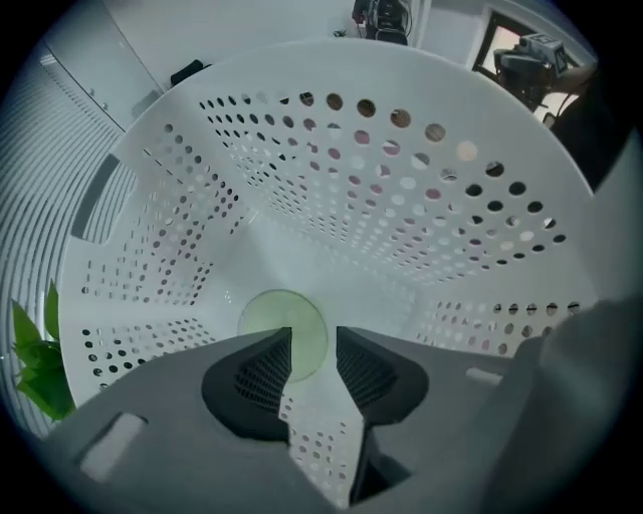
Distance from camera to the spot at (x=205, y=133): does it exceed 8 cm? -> yep
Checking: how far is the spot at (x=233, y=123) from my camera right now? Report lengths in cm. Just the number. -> 10.5
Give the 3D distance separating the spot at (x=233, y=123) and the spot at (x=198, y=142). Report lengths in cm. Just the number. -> 5.4
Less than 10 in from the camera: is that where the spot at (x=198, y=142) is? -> yep
